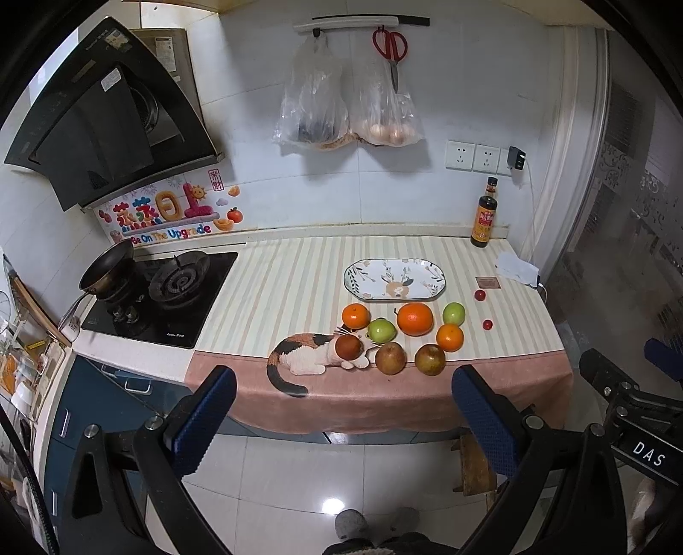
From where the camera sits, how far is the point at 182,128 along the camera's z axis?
1.637ft

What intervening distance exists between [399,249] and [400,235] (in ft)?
0.257

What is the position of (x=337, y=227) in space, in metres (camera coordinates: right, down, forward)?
(-0.017, -0.214, 0.866)

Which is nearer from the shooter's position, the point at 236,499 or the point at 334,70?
the point at 334,70

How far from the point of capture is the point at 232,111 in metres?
0.575

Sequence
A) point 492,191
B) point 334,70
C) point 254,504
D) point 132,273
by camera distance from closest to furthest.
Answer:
point 334,70 → point 492,191 → point 132,273 → point 254,504

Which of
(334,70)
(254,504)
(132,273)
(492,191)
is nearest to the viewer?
(334,70)

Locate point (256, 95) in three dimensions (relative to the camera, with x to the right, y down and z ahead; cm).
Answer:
(-23.8, -53.6, 54.5)

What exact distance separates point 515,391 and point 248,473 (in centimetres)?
119.7

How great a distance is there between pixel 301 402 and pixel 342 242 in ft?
1.749

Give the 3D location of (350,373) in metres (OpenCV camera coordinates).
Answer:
(0.015, 0.177, 0.540)

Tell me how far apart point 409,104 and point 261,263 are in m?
0.642

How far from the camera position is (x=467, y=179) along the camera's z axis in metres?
0.702

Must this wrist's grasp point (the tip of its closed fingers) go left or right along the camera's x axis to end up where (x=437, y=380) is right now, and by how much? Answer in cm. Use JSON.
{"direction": "right", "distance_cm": 20.1}

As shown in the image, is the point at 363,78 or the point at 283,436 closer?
the point at 363,78

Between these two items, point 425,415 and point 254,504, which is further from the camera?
point 254,504

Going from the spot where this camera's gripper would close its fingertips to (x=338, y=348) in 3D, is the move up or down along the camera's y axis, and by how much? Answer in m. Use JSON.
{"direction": "down", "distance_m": 0.087}

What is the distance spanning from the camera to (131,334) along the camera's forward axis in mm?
641

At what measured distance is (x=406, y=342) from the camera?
58.1 cm

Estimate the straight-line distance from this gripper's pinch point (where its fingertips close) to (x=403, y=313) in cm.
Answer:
46.2

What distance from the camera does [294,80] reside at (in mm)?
444

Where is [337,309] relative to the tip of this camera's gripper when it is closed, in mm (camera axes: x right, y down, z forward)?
(-14, 13, 536)

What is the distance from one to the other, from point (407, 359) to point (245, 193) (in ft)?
2.310

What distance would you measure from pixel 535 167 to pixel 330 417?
3.145 feet

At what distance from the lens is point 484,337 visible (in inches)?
22.28

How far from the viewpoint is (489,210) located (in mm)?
697

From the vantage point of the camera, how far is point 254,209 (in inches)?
32.82
